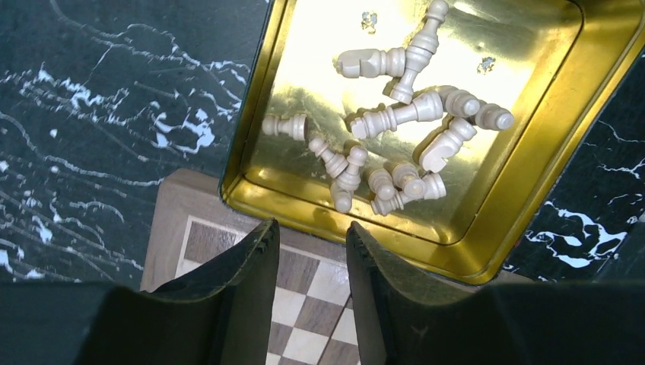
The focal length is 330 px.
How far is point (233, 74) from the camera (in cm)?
20.7
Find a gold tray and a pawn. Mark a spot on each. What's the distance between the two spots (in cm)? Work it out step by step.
Gold tray: pixel (560, 46), depth: about 19.3 cm
Pawn: pixel (335, 160), depth: about 20.8 cm
Offset in the image plane: about 14.9 cm
Depth offset = 20.8 - 19.3 = 1.5 cm
Distance = sqrt(offset in the image plane^2 + depth offset^2) = sqrt(14.9^2 + 1.5^2) = 15.0 cm
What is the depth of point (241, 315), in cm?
7.3
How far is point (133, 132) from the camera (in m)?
0.220
